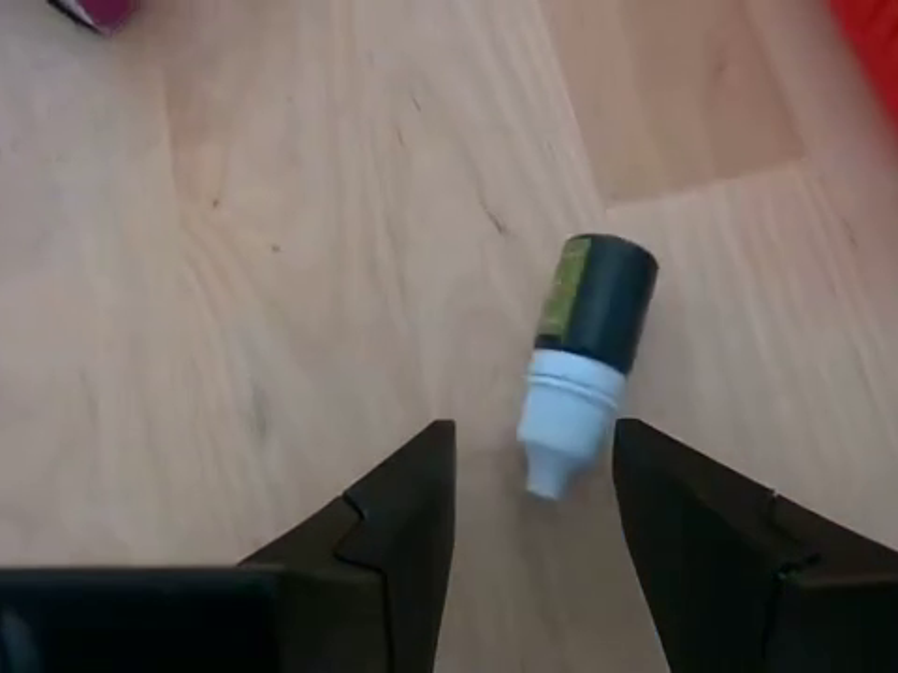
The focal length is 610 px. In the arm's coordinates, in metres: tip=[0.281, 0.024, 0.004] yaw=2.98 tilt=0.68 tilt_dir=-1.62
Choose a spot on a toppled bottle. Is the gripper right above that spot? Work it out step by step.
Toppled bottle: at (586, 356)
Going straight down, the gripper lands at: (532, 442)
Error right in the picture ~ 0.010 m
Error up in the picture ~ 0.014 m
Picture right, in the arm's axes = (cos(yaw), sin(yaw)) = (cos(2.98), sin(2.98)) = (-0.987, 0.161)
Picture up, in the arm's axes = (-sin(yaw), cos(yaw)) = (-0.161, -0.987)
Move = error right * picture right + error up * picture up = 0.010 * (-0.987, 0.161) + 0.014 * (-0.161, -0.987) = (-0.012, -0.012) m
Target = tip + move = (0.281, 0.024) + (-0.012, -0.012) = (0.269, 0.012) m
Length of the move = sqrt((-0.012)**2 + (-0.012)**2) = 0.017 m
Lined up (within 0.02 m)? 0.017 < 0.02, so yes
